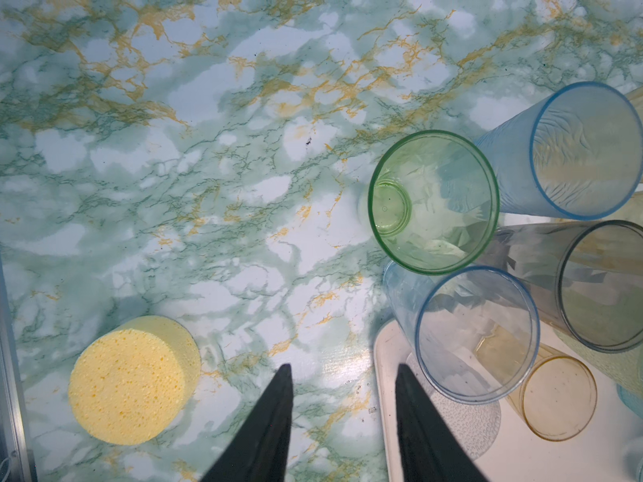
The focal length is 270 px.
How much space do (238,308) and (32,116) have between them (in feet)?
0.892

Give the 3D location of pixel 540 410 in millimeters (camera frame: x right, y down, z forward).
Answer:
(198, 143, 237)

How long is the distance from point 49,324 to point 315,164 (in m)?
0.314

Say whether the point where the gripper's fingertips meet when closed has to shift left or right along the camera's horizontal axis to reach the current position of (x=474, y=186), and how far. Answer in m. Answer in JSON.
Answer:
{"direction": "right", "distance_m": 0.098}

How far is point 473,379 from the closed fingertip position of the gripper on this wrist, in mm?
142

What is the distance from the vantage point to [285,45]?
0.923 feet

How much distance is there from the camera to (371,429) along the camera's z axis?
1.050 ft

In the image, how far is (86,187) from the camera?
0.294 metres

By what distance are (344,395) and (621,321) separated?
256mm

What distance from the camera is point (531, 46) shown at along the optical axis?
282 mm

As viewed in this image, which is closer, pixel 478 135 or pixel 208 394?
pixel 478 135

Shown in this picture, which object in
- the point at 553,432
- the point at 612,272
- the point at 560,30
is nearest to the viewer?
the point at 612,272

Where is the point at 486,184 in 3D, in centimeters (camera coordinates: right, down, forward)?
(10.5, -3.4, 16.1)

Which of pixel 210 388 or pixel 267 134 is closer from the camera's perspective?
pixel 267 134

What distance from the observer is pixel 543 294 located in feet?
0.581

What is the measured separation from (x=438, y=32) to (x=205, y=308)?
0.383m

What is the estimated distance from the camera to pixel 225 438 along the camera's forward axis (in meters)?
0.319

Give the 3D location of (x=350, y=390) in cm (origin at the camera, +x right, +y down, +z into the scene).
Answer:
(3.6, 15.8, 31.6)

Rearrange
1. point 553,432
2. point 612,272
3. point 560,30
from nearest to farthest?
1. point 612,272
2. point 553,432
3. point 560,30

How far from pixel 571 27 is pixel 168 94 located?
46.2cm

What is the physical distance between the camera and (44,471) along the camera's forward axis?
31.9 cm

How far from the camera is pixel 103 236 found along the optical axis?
298 mm

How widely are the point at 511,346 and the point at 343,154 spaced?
8.73 inches

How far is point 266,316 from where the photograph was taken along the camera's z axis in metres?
0.308

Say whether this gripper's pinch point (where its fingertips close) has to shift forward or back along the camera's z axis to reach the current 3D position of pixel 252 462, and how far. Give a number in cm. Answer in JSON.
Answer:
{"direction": "back", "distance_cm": 3.5}

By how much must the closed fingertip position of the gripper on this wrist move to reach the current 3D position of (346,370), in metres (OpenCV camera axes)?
(0.023, 0.091, 0.217)
